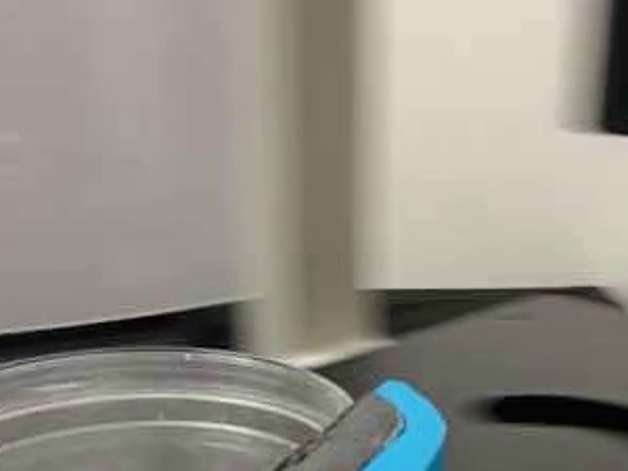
**Question:** In this picture, how far from the camera is the spot at pixel (19, 28), in m? Leave out the unit.
**Answer:** 0.371

**Question:** Nearer to camera: the spot at pixel (178, 137), or the spot at pixel (578, 329)?
**Answer:** spot at pixel (578, 329)

**Question:** So how far away from us is the spot at pixel (227, 93) in this picture, in m? Leave out the unit.
**Answer:** 0.393

